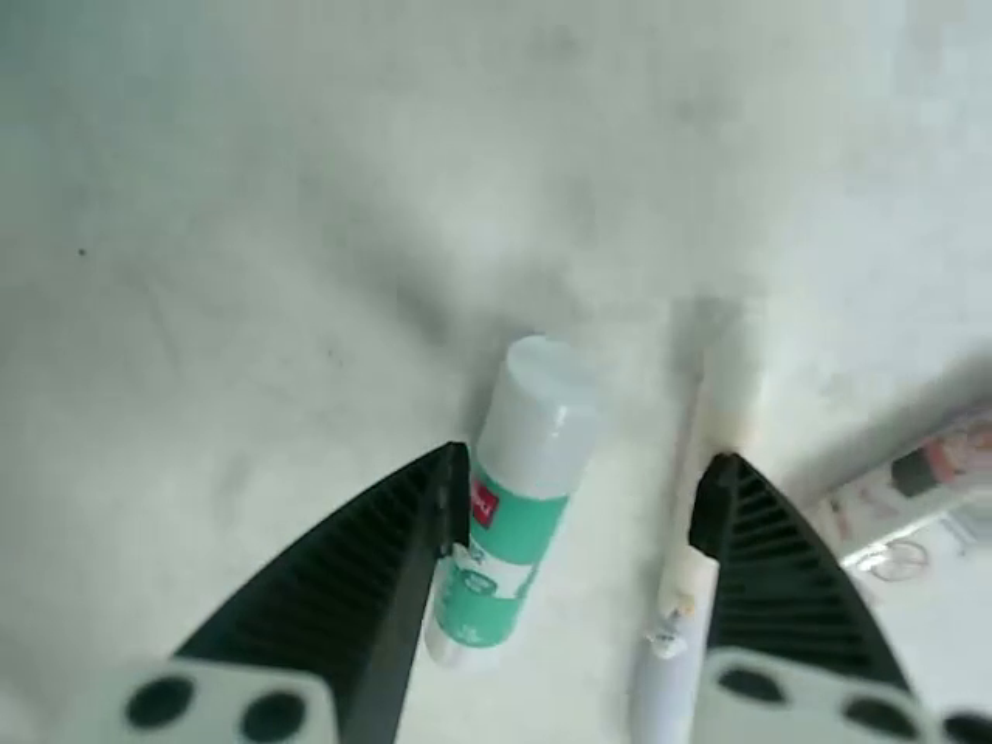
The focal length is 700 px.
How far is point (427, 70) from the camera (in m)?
0.115
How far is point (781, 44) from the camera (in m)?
0.107
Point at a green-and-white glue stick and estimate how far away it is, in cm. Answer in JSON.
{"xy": [532, 453], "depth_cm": 13.3}
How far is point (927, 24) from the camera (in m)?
0.104
